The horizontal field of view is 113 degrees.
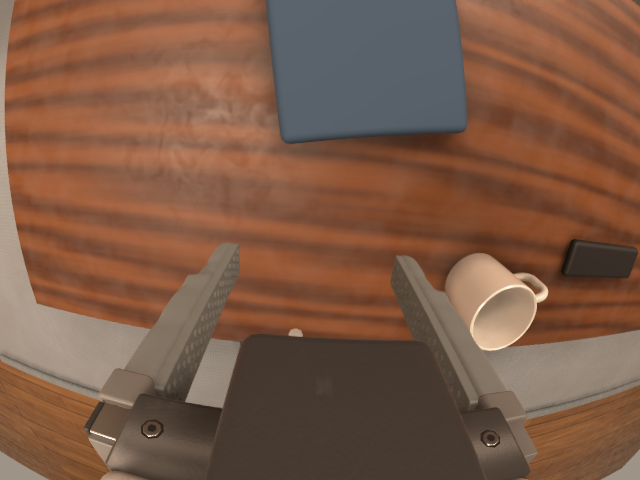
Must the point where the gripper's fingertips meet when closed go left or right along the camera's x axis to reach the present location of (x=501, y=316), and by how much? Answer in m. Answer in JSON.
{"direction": "right", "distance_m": 0.237}

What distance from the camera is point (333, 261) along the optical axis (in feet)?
1.278

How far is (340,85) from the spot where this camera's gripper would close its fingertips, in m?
0.203

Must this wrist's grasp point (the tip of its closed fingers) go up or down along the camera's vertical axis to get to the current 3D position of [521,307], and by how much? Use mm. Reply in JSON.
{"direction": "down", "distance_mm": 70}

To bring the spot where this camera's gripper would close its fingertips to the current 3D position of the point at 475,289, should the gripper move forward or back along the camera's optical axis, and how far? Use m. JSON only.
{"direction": "forward", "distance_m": 0.160}

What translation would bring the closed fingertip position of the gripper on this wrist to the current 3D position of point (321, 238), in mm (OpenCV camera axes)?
(3, -14, 210)

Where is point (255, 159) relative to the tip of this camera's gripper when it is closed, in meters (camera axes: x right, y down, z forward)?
(-0.069, -0.101, 0.175)

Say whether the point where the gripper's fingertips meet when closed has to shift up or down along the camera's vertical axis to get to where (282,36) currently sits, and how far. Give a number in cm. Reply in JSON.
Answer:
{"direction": "up", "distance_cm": 21.0}

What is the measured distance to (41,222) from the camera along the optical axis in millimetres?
363

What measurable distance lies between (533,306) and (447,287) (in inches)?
4.53

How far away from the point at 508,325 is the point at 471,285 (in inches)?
3.36

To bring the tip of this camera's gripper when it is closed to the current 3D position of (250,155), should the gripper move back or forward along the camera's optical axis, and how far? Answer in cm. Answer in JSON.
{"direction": "forward", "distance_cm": 17.4}

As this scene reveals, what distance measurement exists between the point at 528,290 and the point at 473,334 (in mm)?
86

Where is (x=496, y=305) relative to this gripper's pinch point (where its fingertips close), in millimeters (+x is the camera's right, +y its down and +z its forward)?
(240, 76, 217)

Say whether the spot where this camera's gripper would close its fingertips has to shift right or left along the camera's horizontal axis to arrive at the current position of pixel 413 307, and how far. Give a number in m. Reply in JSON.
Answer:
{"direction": "right", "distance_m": 0.041}

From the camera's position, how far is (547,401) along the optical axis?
1.113 meters

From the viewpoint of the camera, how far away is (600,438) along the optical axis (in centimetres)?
143.7

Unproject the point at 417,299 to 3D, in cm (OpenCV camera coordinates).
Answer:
(4.0, 2.4, 12.7)

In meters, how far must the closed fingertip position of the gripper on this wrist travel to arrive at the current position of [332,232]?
0.209

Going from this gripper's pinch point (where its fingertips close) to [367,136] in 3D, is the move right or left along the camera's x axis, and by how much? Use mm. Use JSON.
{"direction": "right", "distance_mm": 50}
